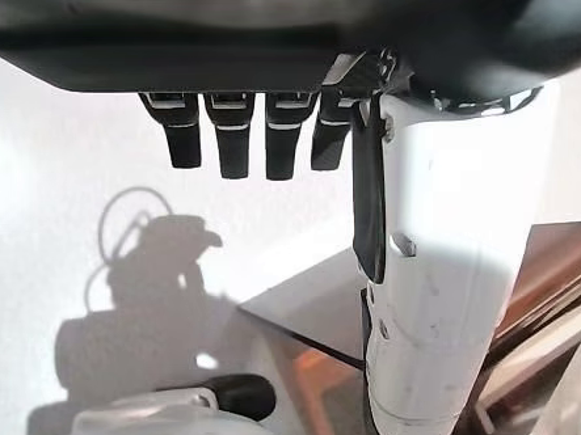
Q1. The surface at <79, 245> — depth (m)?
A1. The surface at <79, 245> sits about 0.552 meters away.

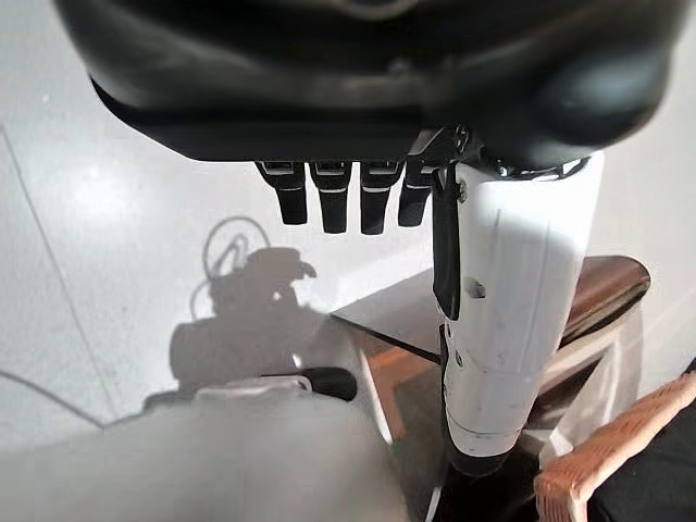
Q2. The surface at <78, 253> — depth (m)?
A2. The surface at <78, 253> sits about 0.521 meters away.

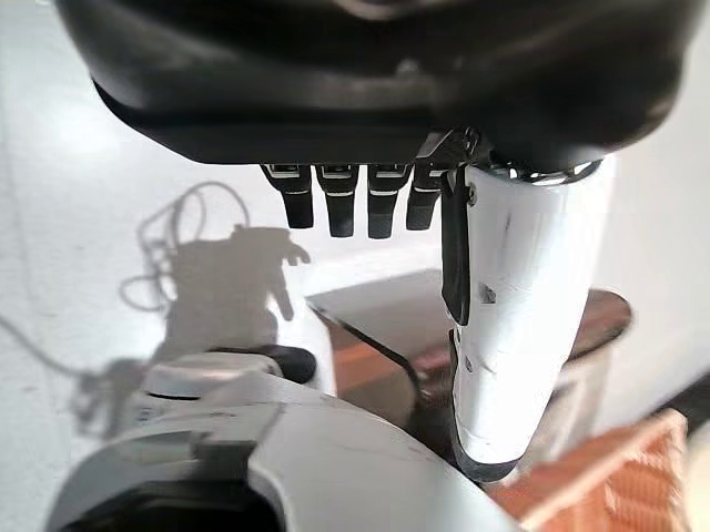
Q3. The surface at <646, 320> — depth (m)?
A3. The surface at <646, 320> sits about 0.822 meters away.

